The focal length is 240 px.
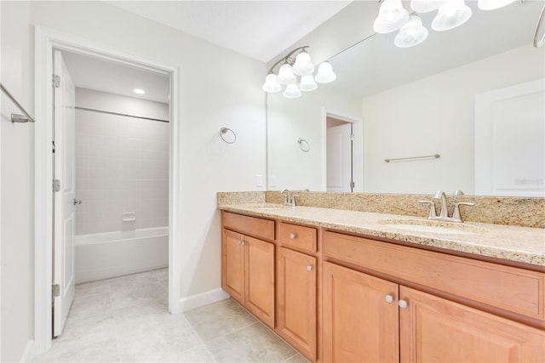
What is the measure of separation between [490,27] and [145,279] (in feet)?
11.0

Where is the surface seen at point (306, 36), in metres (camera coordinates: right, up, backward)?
(0.30, 1.24, -2.07)

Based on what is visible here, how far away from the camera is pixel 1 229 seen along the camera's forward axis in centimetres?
104

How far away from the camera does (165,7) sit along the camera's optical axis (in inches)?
67.6

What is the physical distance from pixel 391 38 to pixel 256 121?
50.4 inches

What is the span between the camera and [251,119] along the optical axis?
7.68 ft

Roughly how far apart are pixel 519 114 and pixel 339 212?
38.4 inches

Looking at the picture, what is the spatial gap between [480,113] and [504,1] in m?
0.48

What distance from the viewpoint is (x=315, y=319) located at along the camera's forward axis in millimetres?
1225

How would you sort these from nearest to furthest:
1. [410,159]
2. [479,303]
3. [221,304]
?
[479,303]
[410,159]
[221,304]

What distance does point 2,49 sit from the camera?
1032 mm

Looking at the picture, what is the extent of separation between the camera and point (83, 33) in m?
1.60

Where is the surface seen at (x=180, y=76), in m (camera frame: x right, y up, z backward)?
(-0.75, 0.85, -1.96)

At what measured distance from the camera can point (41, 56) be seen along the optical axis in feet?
4.79

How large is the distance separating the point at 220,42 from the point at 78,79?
1.91 metres

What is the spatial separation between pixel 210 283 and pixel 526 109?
2.30 m

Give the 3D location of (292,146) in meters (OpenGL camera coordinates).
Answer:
(0.19, 0.33, -2.28)

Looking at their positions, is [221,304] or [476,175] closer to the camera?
[476,175]

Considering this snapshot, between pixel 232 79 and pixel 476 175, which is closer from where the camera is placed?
pixel 476 175

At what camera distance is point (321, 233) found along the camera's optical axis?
47.4 inches

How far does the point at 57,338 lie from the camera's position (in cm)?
157

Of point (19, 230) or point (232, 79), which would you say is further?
point (232, 79)

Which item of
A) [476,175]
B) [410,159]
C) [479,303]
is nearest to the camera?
[479,303]
